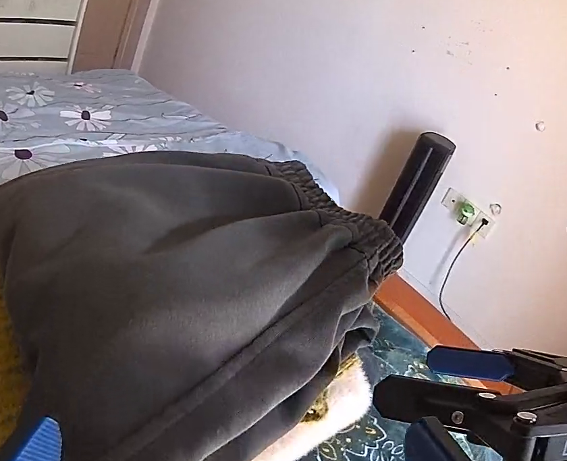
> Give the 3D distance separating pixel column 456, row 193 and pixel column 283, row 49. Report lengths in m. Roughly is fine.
~1.21 m
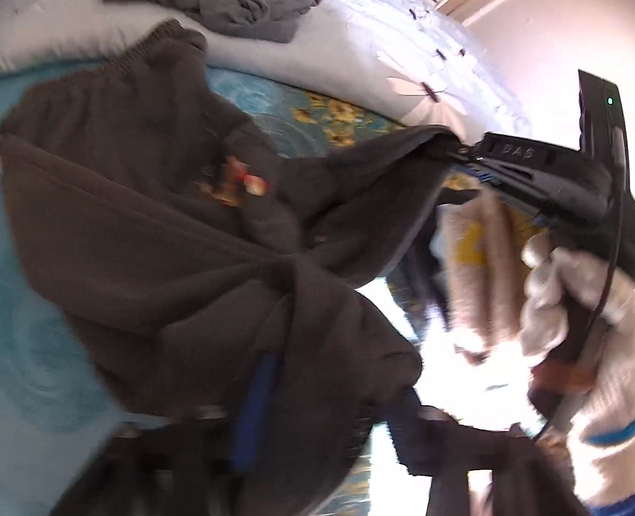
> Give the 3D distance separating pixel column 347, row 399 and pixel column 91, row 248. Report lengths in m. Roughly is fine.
~0.17 m
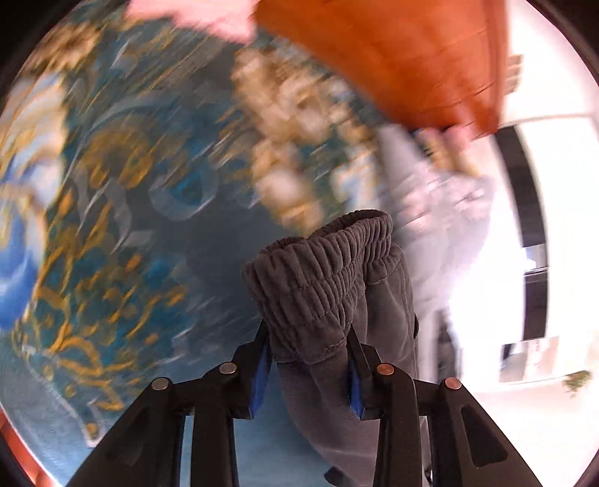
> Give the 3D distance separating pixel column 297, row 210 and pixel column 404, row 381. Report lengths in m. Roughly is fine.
~0.21 m
